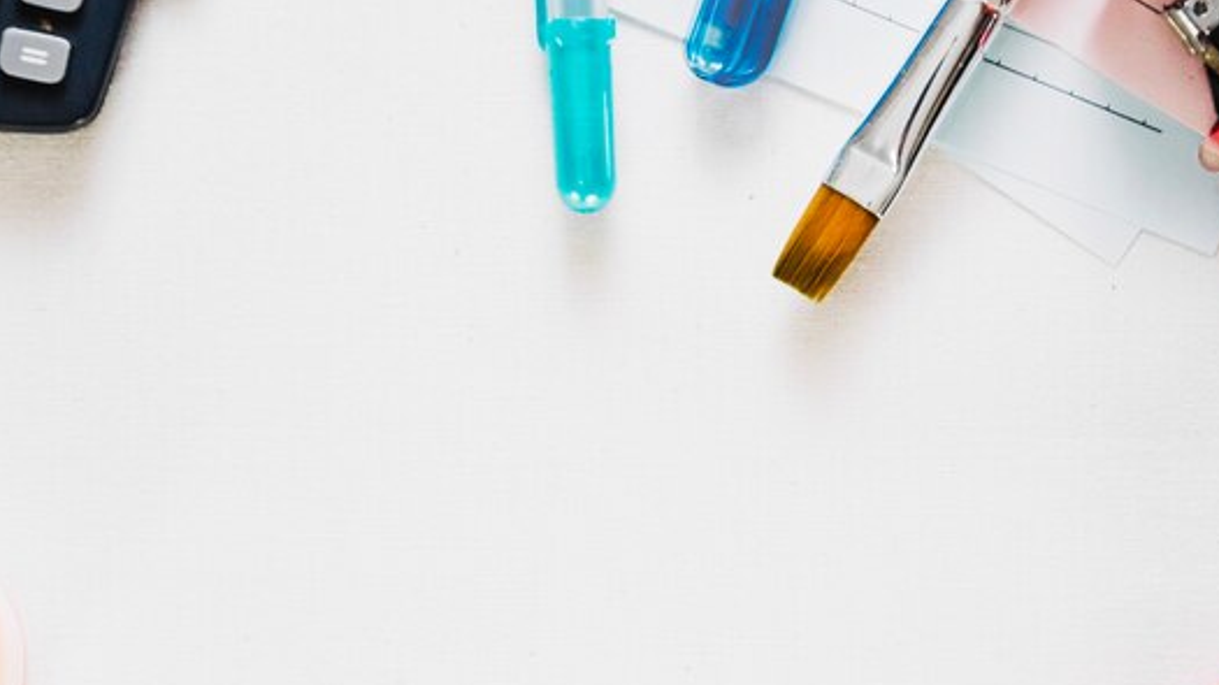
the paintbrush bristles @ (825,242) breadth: 1 centimeter.
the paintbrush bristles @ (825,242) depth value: 41 centimeters.
